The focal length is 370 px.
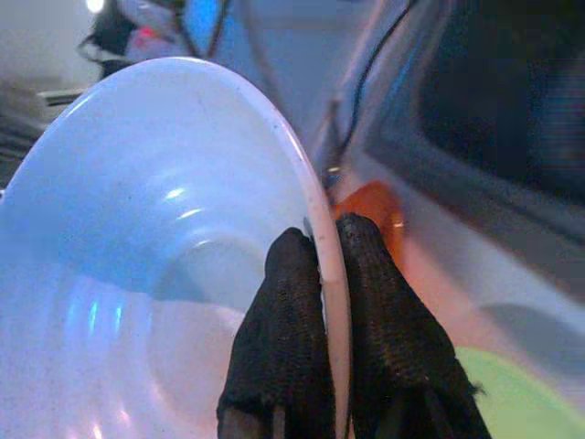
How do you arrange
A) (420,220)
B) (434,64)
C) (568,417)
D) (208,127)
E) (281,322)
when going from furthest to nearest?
(434,64), (420,220), (568,417), (208,127), (281,322)

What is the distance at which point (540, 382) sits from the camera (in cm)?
16.3

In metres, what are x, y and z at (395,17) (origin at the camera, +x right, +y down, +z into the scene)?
(0.116, -0.236, 0.418)

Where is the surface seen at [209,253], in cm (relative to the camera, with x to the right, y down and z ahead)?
(-3.3, 1.2, 14.3)

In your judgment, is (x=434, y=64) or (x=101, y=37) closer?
(x=434, y=64)

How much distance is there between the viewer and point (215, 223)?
142 millimetres

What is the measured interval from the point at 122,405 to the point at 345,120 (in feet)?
1.32

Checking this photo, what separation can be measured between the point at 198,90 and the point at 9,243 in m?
0.10

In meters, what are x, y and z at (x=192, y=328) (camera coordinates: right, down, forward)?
(-0.039, 0.041, 0.142)

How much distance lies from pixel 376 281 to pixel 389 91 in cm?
39.1

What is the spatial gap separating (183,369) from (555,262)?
0.18 metres

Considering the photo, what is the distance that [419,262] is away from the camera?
10.91 inches

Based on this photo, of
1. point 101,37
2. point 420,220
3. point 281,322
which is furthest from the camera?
point 101,37

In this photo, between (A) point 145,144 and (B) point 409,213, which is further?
(B) point 409,213

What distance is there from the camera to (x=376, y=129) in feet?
1.37

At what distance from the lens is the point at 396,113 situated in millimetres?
387

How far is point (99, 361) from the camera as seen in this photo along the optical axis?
0.15m

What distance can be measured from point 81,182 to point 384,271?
130 mm

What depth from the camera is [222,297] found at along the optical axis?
0.448 feet

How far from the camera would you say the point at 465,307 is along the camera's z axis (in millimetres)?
221

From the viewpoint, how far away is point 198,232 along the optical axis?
14.7cm

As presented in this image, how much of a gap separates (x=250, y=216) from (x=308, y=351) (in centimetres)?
7.6
